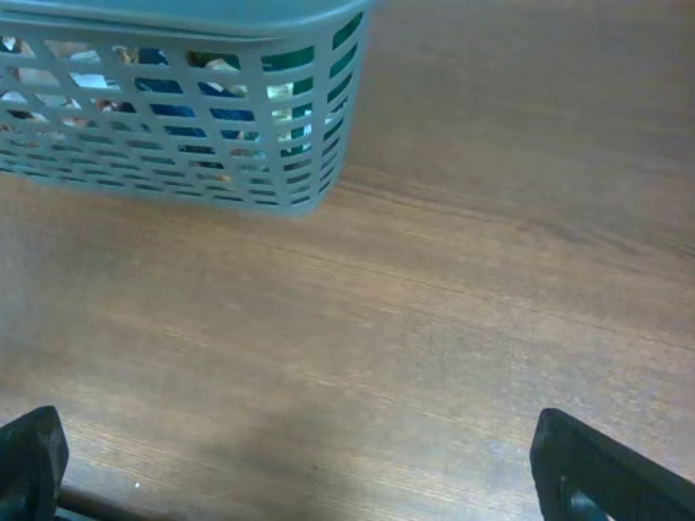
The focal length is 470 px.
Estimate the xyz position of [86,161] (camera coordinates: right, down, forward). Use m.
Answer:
(-0.209, -0.079, 0.355)

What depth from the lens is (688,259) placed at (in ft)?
1.442

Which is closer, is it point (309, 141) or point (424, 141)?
point (309, 141)

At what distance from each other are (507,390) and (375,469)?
12.5cm

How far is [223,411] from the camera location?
0.386 metres

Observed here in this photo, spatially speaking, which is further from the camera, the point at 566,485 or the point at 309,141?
the point at 309,141

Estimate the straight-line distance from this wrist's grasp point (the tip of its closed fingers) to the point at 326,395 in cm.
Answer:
30.9

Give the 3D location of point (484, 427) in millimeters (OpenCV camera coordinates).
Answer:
(108, 134, 388)

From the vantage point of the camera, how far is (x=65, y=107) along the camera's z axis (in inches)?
10.79

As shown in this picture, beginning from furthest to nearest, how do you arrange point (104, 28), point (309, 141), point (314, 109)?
point (309, 141)
point (314, 109)
point (104, 28)

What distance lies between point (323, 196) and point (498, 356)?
0.684 ft

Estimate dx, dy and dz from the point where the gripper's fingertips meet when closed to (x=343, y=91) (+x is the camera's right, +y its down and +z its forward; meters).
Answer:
(0.007, -0.132, 0.178)

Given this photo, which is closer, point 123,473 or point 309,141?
point 309,141

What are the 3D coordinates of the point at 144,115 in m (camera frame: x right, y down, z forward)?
(-0.122, -0.087, 0.270)

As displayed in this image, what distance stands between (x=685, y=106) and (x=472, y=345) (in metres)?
0.328

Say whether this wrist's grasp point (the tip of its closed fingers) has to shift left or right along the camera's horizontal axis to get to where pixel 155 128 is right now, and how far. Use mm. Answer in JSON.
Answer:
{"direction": "left", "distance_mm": 111}

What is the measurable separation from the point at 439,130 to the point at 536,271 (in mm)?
165

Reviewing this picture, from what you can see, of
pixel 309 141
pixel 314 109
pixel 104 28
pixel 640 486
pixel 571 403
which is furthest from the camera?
pixel 571 403

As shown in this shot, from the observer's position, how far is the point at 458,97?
19.49 inches

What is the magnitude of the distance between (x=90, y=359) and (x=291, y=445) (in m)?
0.194

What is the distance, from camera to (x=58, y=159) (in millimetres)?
357

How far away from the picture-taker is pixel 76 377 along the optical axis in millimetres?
392

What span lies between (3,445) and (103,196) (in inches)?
17.17

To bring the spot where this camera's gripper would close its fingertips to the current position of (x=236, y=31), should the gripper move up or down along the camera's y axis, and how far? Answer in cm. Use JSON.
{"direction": "up", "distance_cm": 12.5}

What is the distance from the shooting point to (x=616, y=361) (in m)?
0.408

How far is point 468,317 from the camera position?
1.371 feet

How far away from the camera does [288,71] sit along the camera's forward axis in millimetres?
222
